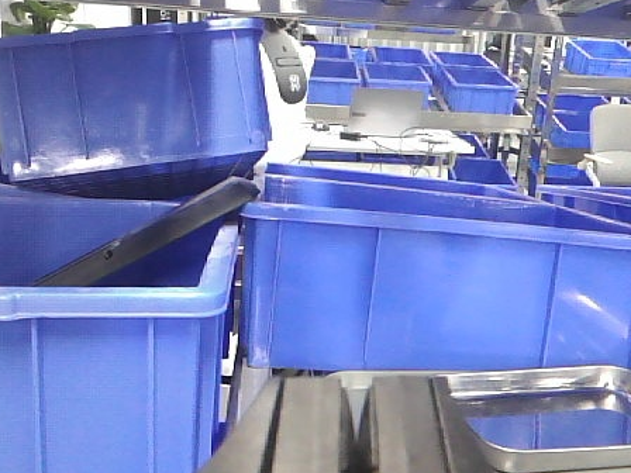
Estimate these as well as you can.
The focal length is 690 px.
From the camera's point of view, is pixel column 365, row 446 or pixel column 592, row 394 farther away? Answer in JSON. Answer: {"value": "pixel column 592, row 394"}
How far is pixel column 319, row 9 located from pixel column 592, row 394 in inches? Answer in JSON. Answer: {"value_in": 31.1}
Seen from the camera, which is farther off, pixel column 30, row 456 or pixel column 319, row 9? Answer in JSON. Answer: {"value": "pixel column 319, row 9"}
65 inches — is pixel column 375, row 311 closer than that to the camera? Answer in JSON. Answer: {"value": true}
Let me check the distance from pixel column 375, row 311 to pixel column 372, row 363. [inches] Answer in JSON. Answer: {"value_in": 2.3}
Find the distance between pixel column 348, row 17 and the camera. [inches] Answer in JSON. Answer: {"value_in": 45.6}
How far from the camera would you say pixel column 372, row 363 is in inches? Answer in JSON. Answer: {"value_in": 29.2}
